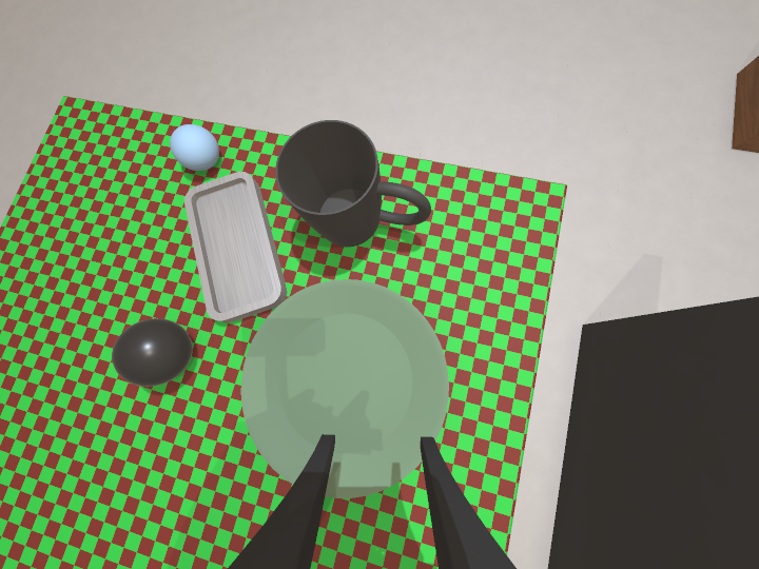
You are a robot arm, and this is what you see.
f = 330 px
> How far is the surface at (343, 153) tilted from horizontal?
87 degrees
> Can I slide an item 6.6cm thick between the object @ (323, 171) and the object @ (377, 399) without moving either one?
no
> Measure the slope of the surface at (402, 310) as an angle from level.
23 degrees
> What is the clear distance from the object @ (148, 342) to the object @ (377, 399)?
4.7cm
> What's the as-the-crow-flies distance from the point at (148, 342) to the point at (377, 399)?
18.9cm
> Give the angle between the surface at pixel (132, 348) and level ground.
9 degrees
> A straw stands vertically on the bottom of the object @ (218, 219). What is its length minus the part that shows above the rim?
0.8cm
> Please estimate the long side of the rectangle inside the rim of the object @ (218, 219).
12.5cm
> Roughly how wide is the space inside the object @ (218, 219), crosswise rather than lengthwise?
5.7cm
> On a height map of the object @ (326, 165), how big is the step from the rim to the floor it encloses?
8.9cm
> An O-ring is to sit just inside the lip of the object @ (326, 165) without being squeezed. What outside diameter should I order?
7.1cm
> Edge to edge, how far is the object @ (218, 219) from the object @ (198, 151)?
1.5cm
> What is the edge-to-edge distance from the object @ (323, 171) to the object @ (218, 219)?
4.5cm
